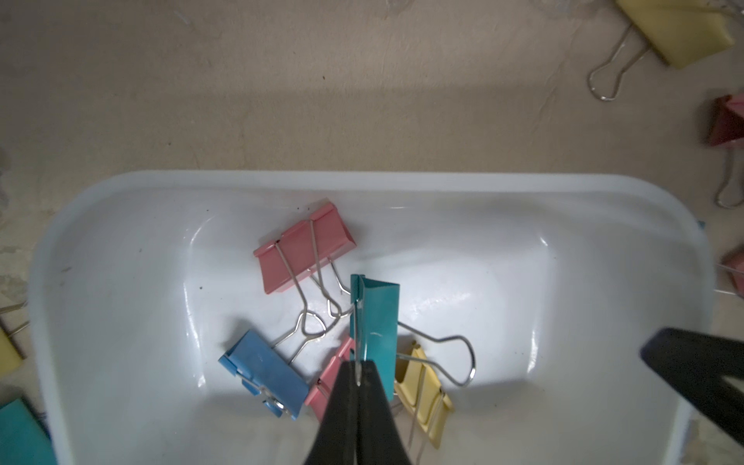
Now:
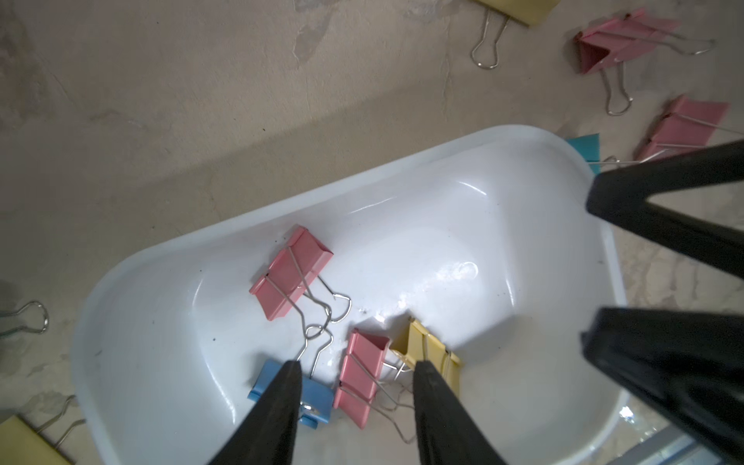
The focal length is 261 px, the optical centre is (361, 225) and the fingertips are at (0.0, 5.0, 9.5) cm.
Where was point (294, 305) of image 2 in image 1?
[296, 284]
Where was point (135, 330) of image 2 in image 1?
[117, 254]
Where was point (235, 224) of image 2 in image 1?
[261, 179]
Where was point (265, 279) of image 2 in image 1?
[274, 245]
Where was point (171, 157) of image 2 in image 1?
[210, 71]
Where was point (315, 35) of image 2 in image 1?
out of view
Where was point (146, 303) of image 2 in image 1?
[138, 227]
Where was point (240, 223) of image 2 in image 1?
[267, 180]
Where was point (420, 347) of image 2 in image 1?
[417, 377]
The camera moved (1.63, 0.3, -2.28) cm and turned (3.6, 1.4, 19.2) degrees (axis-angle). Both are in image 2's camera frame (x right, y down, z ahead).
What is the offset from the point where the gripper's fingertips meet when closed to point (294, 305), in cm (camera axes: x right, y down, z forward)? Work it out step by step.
Same point in image 1: (296, 284)
Lens distortion: small
With the camera's turn undone = (296, 284) rotated by (-3.6, -1.4, -19.2) degrees = (314, 321)
Disparity in x = 314 - 294 = 20 px
Pixels from centre = 314 - 361 = -47 px
Depth = (focal length * move right - pixels from centre * move ahead) / disparity = (261 * 1.63 - (-47) * (-2.28)) / 20 = (425.43 - 107.16) / 20 = 318.27 / 20 = 15.9 cm
Right of the camera ~ -4.1 cm
Down from the camera ~ 4.5 cm
Offset = (right, down, depth) - fingertips = (-4.1, 4.5, 15.9) - (0.0, 5.0, 9.5) = (-4.1, -0.5, 6.4) cm
Is that point where the fingertips would close? no
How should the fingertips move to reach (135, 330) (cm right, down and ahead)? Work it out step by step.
Same point in image 1: (117, 254)
Lens distortion: small, but non-square pixels can throw off triangulation
Depth ~ 12.5 cm
Right of the camera ~ -10.8 cm
Down from the camera ~ 4.7 cm
Offset = (right, down, depth) - fingertips = (-10.8, 4.7, 12.5) - (0.0, 5.0, 9.5) = (-10.8, -0.3, 3.0) cm
Is that point where the fingertips would close? no
